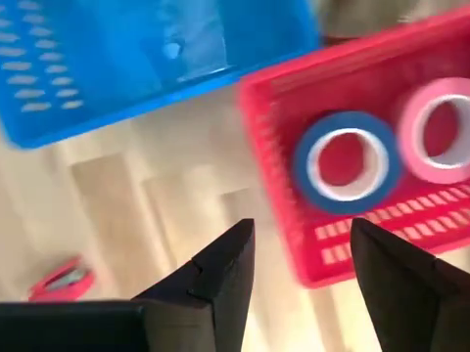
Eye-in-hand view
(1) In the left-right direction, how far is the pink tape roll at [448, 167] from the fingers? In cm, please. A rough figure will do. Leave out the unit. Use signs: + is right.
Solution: 9
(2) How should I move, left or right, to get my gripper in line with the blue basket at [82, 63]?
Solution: left
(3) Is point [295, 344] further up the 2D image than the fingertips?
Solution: Nope.
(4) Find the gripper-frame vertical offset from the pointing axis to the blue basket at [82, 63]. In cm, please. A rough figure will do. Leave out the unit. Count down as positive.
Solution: -5
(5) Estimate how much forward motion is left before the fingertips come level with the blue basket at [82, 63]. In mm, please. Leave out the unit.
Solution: 108
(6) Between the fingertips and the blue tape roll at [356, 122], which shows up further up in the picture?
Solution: The blue tape roll at [356, 122].
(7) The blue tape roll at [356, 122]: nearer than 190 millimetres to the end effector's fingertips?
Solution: Yep.
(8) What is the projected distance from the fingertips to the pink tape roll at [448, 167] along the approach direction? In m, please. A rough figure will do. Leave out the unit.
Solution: 0.08
